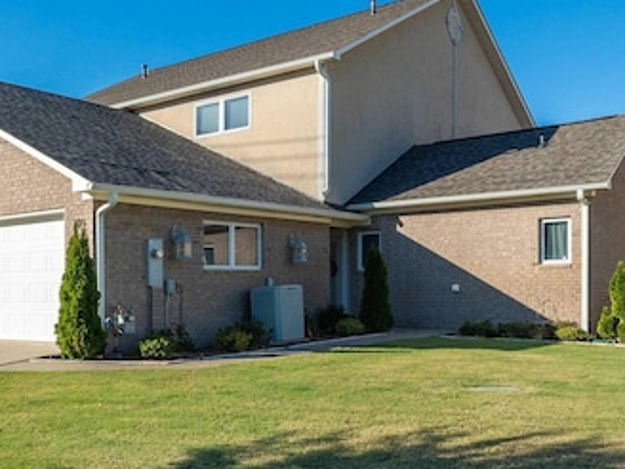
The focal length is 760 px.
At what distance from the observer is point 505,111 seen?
88.3ft

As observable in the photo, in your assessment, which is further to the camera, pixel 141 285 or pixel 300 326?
pixel 300 326

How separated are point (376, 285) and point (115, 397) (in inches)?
405

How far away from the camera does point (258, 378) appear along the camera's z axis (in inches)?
406

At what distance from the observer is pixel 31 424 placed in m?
7.39

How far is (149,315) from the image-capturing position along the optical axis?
13863 mm

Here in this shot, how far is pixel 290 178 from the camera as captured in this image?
19.2 meters

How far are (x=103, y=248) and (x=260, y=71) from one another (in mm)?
8026

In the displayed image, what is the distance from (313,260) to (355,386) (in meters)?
8.47

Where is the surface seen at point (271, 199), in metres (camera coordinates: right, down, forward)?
(-0.93, -0.79, 16.88)

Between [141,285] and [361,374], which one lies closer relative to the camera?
[361,374]

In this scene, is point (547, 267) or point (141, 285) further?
point (547, 267)

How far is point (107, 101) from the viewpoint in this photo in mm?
23200

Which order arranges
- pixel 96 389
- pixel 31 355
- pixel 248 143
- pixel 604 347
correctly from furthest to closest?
pixel 248 143, pixel 604 347, pixel 31 355, pixel 96 389

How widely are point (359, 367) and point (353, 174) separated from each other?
9109 millimetres

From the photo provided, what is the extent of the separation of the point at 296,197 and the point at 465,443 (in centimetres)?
1193

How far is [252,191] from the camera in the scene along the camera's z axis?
16756mm

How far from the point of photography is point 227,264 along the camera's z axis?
16.1 metres

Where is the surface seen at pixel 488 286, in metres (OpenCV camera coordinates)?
(4.01, 1.19, 18.22)

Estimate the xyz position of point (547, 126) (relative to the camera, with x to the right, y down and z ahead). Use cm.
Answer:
(617, -288, 2098)

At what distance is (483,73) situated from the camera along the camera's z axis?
25.4m

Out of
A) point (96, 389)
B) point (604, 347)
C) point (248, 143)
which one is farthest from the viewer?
point (248, 143)

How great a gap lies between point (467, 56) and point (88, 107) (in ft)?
39.5
